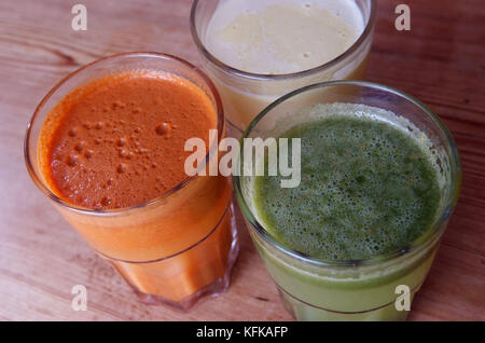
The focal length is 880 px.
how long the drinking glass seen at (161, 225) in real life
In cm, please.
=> It measures roughly 11.9 cm.
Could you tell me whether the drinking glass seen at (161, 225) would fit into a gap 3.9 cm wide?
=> nope
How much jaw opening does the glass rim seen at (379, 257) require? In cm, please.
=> The glass rim seen at (379, 257): about 8.8 cm.
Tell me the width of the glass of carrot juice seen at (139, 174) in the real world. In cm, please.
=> Looks like 8.3 cm.
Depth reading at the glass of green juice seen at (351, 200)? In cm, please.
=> Roughly 37.5 cm.
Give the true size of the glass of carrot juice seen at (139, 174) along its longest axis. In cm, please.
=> 11.7 cm or so.
